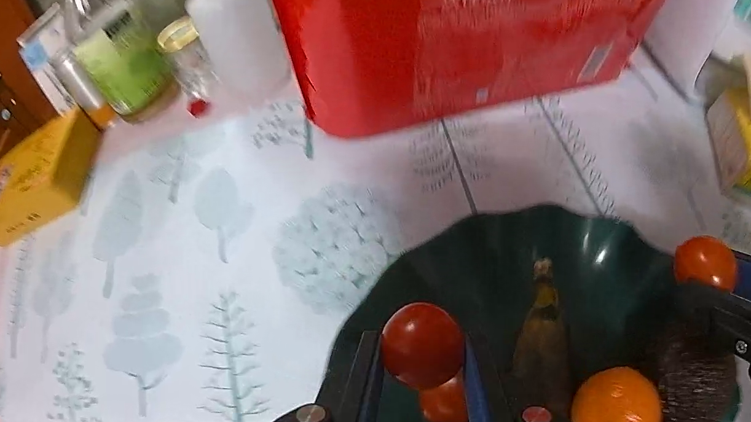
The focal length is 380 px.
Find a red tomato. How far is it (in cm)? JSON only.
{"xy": [420, 338], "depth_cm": 10.5}
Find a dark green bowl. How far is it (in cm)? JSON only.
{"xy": [615, 283], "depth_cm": 20.0}
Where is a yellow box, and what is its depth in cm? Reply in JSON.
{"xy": [734, 144], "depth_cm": 22.6}
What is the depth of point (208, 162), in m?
0.261
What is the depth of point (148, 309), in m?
0.212
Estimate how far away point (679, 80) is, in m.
0.275
